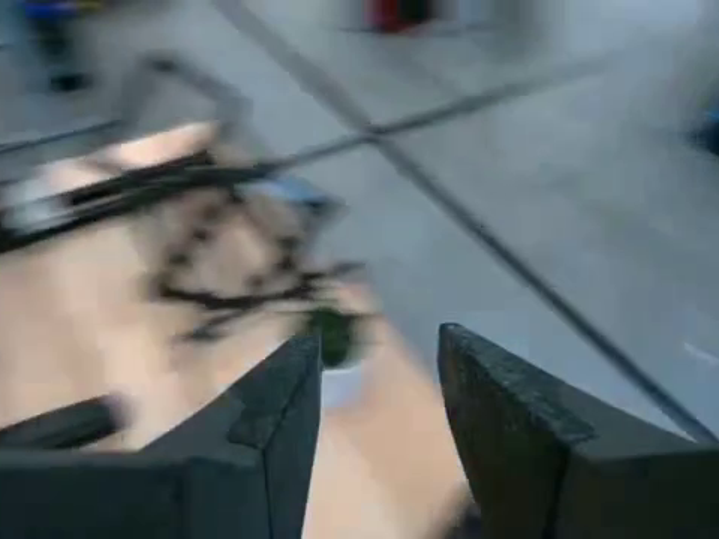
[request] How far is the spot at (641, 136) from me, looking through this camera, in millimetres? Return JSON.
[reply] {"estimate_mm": 2434}
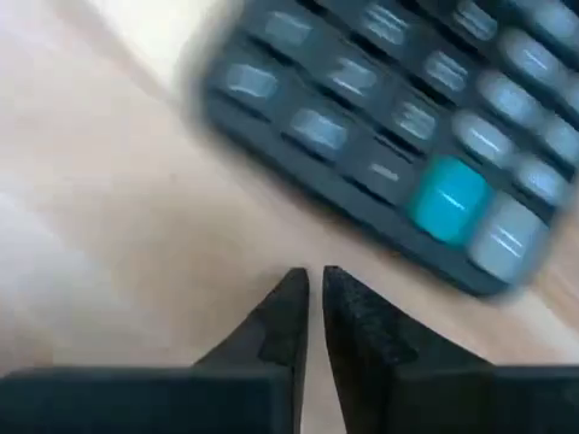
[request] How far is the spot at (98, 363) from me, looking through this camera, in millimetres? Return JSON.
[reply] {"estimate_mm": 93}
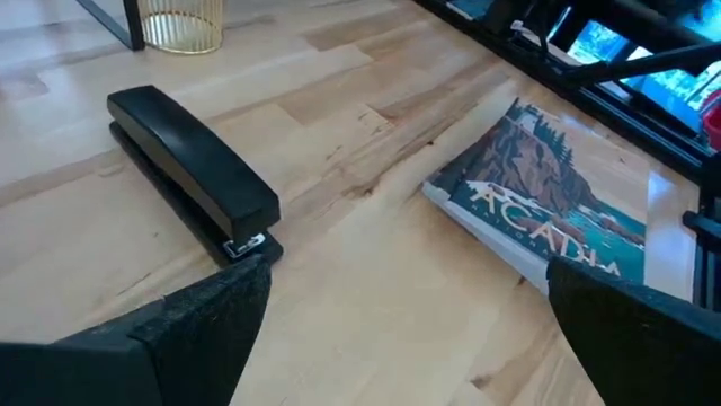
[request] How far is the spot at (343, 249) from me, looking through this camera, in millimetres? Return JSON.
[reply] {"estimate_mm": 263}
